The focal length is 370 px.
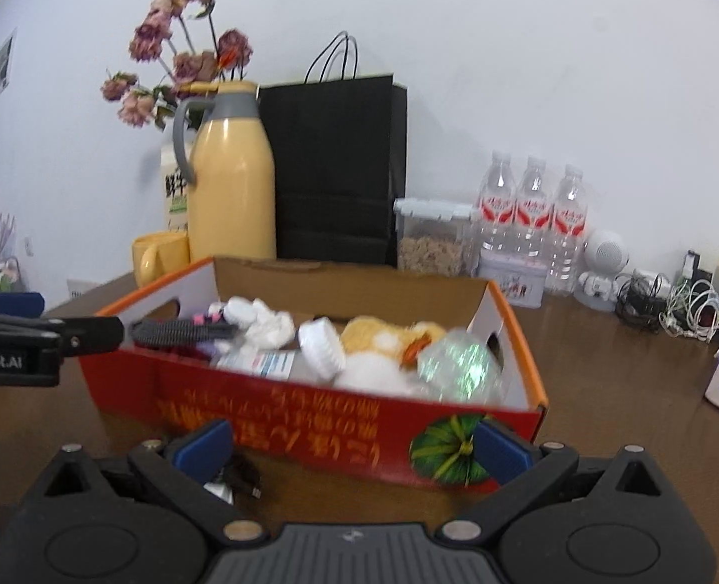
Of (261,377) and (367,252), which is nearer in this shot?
(261,377)

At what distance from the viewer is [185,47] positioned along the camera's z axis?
2.247ft

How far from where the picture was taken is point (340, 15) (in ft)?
1.900

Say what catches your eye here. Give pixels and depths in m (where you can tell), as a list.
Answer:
- clear lidded food container [431,238]
- crumpled clear bag [458,365]
- yellow-and-white plush toy [383,345]: 0.263 m
- white bottle cap [322,348]: 0.234 m

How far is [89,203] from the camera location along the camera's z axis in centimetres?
94.5

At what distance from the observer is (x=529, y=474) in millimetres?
70

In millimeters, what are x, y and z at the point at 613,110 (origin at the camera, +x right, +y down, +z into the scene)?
(444, -337, 486)

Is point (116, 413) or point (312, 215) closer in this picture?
point (116, 413)

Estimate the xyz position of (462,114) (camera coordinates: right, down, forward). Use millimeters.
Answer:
(180, -317, 585)

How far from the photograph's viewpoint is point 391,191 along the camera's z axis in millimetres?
564

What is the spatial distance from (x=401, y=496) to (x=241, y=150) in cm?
47.9

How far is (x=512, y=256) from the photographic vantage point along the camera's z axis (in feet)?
1.805

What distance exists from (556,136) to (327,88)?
394mm

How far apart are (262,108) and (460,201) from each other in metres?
0.391

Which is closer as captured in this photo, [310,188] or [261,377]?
[261,377]

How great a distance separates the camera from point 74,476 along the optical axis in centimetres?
6.1

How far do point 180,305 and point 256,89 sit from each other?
1.172 ft

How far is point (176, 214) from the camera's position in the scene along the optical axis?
0.619 meters
